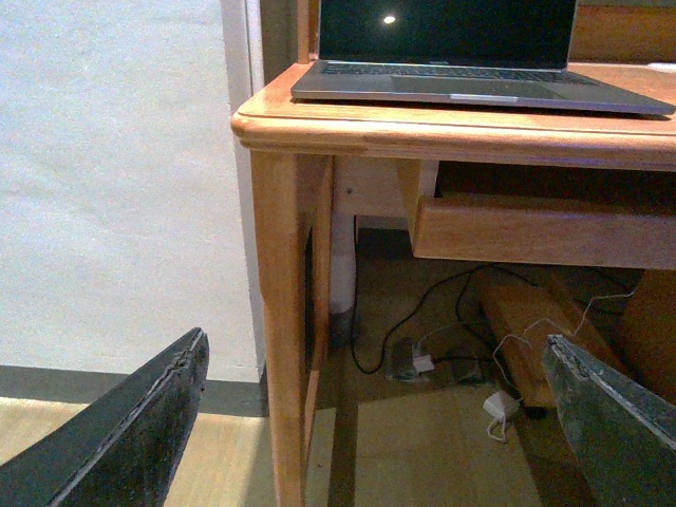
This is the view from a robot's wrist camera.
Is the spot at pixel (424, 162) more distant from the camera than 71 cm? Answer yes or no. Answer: No
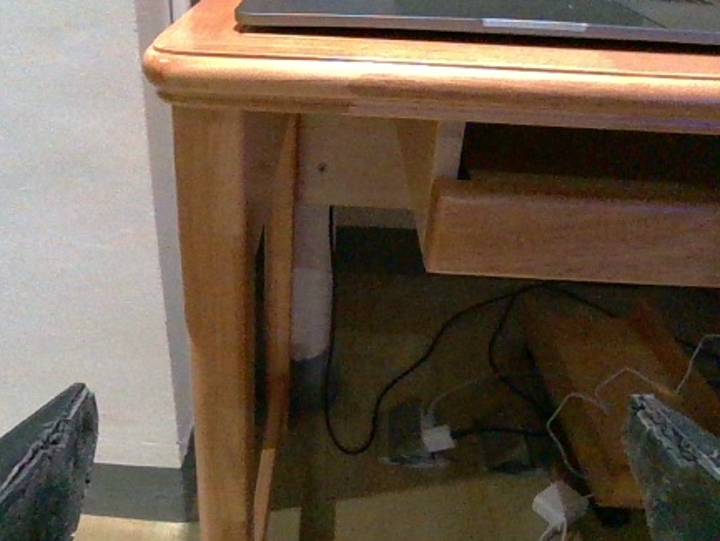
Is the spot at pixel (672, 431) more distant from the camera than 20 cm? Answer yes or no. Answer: No
